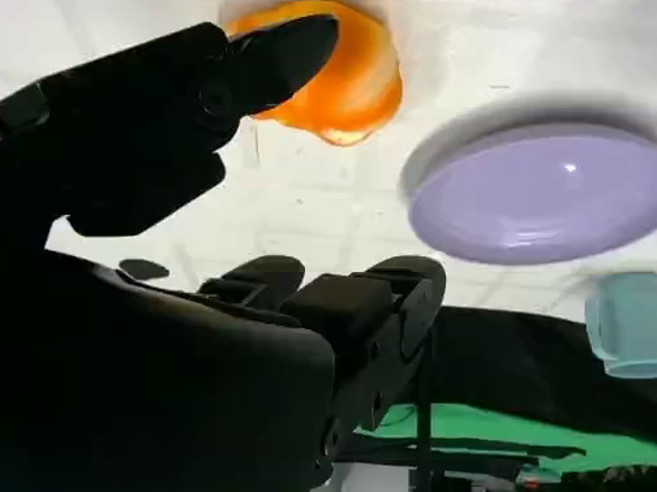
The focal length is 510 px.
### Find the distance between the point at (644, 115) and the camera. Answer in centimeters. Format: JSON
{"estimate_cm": 31.2}

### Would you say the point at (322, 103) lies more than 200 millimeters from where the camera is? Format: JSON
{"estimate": true}

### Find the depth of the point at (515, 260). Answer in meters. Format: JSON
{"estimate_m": 0.456}

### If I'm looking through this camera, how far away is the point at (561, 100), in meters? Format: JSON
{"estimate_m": 0.307}

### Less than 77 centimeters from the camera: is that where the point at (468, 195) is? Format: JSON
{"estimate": true}

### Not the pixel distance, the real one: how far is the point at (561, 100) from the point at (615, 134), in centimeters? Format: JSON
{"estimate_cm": 3.9}

